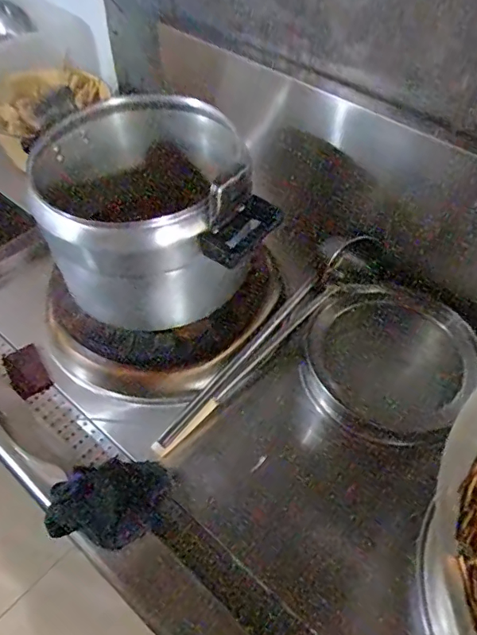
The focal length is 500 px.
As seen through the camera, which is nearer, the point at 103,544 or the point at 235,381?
the point at 103,544

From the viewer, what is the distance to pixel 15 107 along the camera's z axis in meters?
1.129

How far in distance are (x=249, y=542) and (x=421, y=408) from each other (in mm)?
363

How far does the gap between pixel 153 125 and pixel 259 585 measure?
0.753m

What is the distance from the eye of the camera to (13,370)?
0.864 m

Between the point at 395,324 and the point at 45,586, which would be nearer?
the point at 395,324

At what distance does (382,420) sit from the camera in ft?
2.759

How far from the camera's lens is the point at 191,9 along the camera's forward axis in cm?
110.7

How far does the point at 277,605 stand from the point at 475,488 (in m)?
0.321

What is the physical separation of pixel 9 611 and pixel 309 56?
4.895 feet

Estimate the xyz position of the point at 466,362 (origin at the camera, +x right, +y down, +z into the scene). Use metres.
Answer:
(0.397, 0.079, 0.860)

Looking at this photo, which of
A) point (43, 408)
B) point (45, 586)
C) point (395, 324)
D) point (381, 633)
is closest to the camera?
point (381, 633)

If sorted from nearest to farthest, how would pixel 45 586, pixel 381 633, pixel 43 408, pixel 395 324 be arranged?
pixel 381 633, pixel 43 408, pixel 395 324, pixel 45 586

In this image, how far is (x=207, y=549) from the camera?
702 millimetres

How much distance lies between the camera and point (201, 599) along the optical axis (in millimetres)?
682

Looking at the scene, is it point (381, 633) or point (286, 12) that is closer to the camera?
point (381, 633)

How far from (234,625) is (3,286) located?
0.737 meters

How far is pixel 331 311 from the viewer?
0.911m

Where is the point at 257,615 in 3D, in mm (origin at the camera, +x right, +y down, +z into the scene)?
(27, 413, 682)

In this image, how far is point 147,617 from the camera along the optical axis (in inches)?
26.29

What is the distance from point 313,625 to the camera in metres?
0.674

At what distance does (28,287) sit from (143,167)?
1.204 ft

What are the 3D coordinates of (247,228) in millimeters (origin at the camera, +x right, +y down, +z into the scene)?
(13, -129, 719)
